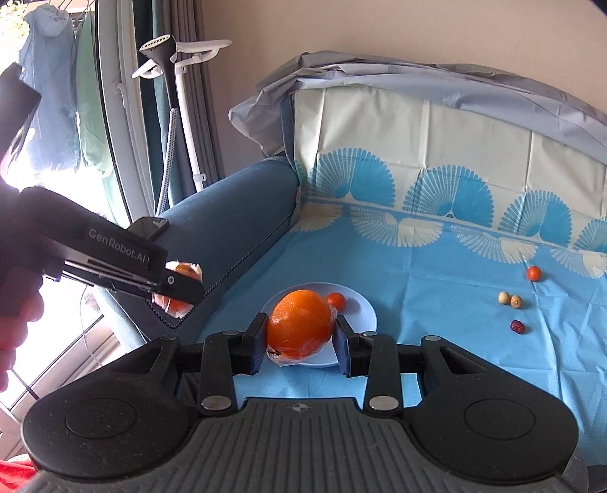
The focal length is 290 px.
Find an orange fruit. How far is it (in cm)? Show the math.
Position in the image: (300, 324)
Opposite edges: (274, 350), (324, 300)
Apparent size = √((324 − 274)² + (350 − 300)²) = 71 px
Actual size ≈ 3.3 cm
Depth = focal length × actual size / apparent size = 290 × 3.3 / 71 = 13.5 cm
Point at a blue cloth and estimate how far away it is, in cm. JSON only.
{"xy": [441, 288], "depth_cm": 52.8}
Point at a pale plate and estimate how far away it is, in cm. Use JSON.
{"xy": [359, 312], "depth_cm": 48.6}
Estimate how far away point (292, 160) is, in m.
0.833
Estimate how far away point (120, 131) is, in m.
0.923
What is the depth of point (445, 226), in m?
0.711
